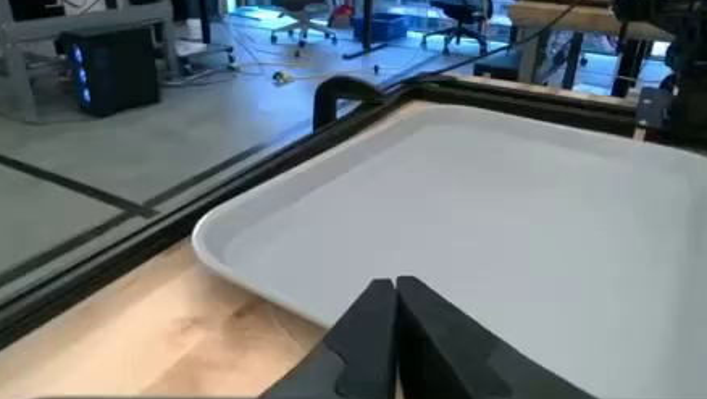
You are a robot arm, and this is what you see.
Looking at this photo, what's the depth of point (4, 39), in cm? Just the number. 317.1
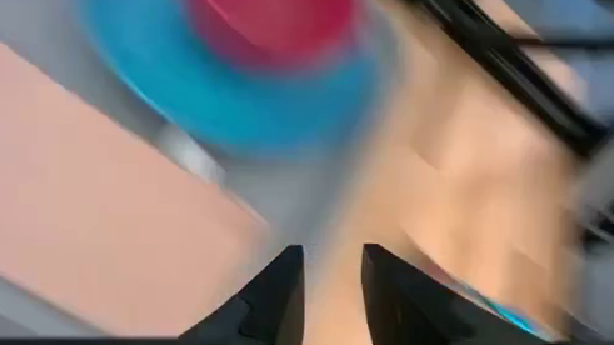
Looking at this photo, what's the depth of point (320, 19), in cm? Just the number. 33.2
